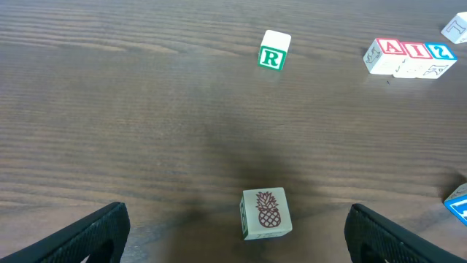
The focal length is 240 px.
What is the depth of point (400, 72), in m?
0.283
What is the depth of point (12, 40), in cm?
27.1
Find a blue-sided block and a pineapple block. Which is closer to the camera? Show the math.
Blue-sided block: at (445, 58), depth ≈ 26.8 cm
Pineapple block: at (266, 222), depth ≈ 15.6 cm
Comparison: 15.6 < 26.8
Closer: pineapple block
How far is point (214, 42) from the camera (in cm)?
29.8
